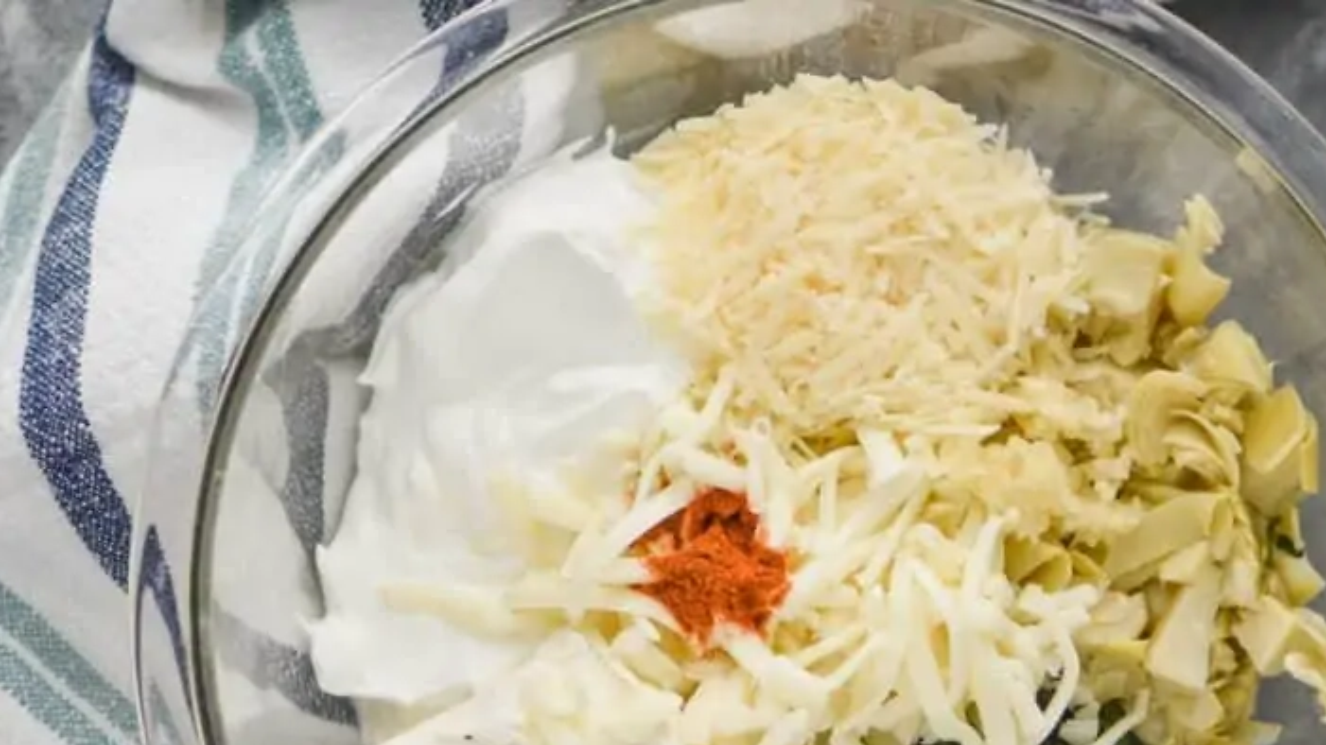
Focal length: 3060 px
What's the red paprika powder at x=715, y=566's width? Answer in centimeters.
3.0
